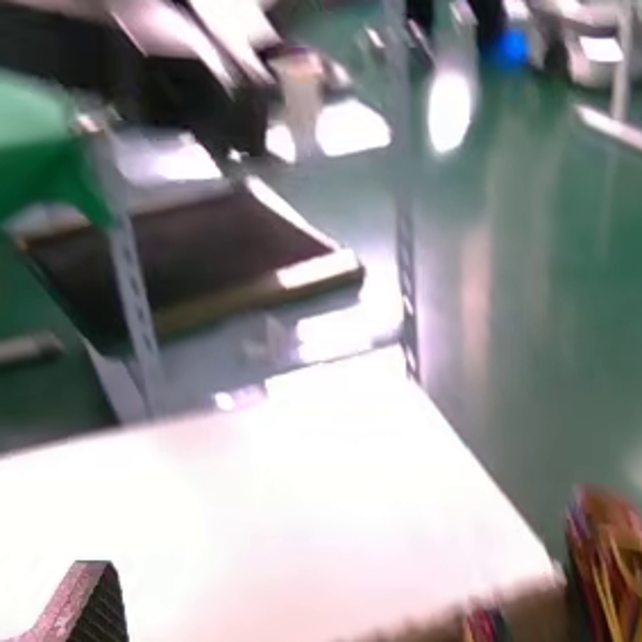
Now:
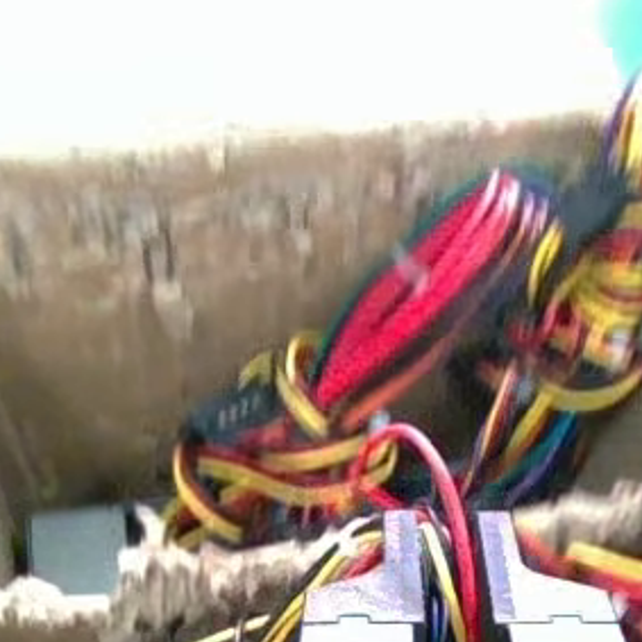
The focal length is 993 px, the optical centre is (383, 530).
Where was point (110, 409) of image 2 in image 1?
out of view
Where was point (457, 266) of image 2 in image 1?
out of view
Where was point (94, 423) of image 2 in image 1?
out of view
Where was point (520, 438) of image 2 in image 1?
out of view
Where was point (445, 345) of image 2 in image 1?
out of view
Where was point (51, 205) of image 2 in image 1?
out of view
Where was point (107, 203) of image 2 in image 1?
out of view
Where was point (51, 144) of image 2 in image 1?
out of view
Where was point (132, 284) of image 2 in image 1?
out of view
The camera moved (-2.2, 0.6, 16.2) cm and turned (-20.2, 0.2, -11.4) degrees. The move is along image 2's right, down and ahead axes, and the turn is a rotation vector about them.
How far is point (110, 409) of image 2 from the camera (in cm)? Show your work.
Same point in image 1: out of view, so can't triangulate
Estimated depth ≈ 28.7 cm
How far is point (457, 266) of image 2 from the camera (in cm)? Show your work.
Same point in image 1: out of view, so can't triangulate
Estimated depth ≈ 24.2 cm
